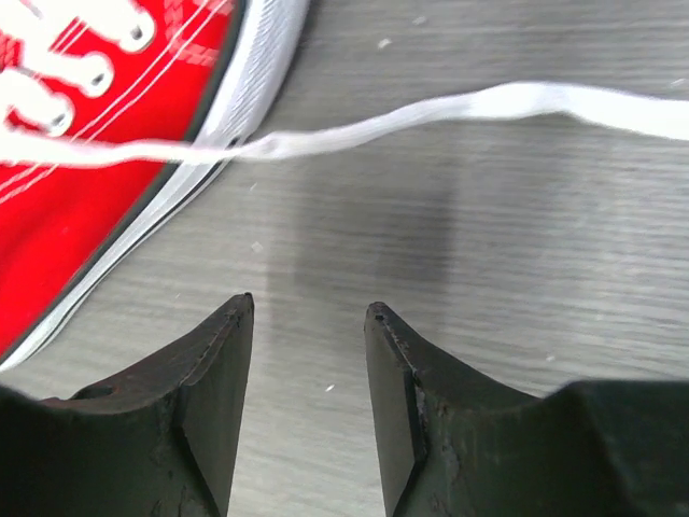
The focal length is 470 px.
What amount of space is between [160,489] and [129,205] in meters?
0.100

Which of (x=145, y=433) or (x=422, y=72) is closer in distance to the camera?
(x=145, y=433)

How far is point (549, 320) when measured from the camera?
15.0 centimetres

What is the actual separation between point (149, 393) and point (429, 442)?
0.045 metres

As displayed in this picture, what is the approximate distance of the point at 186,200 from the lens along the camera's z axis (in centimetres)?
16.8

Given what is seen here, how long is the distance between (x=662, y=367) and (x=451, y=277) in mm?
67

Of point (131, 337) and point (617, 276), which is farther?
point (131, 337)

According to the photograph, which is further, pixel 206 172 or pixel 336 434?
pixel 336 434

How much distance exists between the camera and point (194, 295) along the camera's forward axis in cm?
18.0

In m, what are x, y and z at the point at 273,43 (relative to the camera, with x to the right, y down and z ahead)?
(-0.021, -0.065, 0.138)

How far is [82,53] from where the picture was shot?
0.121 metres

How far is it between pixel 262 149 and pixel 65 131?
6.0 centimetres

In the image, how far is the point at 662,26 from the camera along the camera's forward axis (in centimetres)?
12.5

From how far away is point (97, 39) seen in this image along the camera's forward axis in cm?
12.0

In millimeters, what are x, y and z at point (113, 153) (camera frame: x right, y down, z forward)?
(-67, -30, 130)

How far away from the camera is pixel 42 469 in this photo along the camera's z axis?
42 mm

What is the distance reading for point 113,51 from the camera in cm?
12.1
